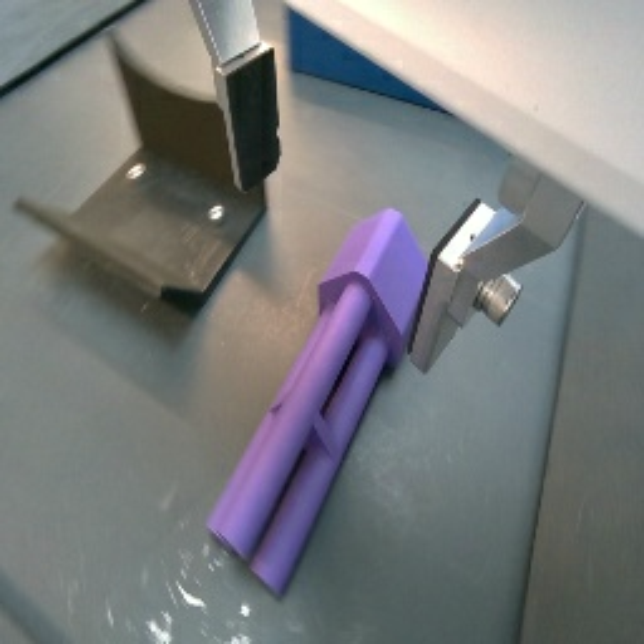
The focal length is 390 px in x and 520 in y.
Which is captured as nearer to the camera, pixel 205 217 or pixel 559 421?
pixel 559 421

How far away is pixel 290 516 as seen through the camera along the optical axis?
0.574ft

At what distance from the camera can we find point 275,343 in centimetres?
23.8

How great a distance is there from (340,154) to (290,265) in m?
0.10

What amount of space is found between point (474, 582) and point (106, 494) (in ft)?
0.59

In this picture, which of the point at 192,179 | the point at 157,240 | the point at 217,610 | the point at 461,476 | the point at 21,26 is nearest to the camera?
the point at 217,610

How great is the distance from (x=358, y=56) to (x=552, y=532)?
31.7 cm

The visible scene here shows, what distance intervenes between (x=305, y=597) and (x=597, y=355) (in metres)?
0.18

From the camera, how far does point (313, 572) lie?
17.9 centimetres

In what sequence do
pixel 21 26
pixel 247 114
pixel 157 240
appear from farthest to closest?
pixel 21 26, pixel 157 240, pixel 247 114

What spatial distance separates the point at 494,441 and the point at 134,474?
189 mm

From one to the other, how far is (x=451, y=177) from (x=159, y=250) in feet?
0.74

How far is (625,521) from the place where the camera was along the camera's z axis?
0.16m

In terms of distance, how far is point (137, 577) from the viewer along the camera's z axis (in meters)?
0.18

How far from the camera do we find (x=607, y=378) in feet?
0.64

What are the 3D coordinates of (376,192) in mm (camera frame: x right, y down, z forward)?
(47, -75, 303)

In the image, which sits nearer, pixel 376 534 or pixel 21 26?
pixel 376 534

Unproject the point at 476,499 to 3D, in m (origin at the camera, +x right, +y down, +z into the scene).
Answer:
(0.081, 0.066, 0.194)

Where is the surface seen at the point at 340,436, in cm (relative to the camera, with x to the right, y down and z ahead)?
(1.3, 4.2, 19.3)

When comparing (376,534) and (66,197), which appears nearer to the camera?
(376,534)

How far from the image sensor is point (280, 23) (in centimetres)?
43.8

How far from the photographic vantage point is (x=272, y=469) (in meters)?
0.16

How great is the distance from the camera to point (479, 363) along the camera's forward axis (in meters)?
0.23
